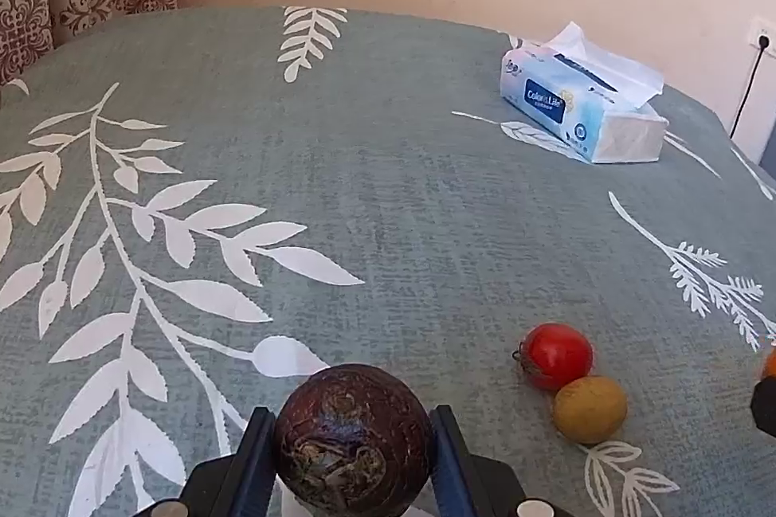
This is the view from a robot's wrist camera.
Of the two objects, the dark brown round fruit at (354, 443) and the tissue pack at (549, 87), the one with the shorter real length is the dark brown round fruit.
Toward the red tomato at (554, 357), the tissue pack at (549, 87) must move in the image in this vertical direction: down.
Vertical direction of the dark brown round fruit at (354, 443) from the tissue pack at (549, 87) in the frame: down
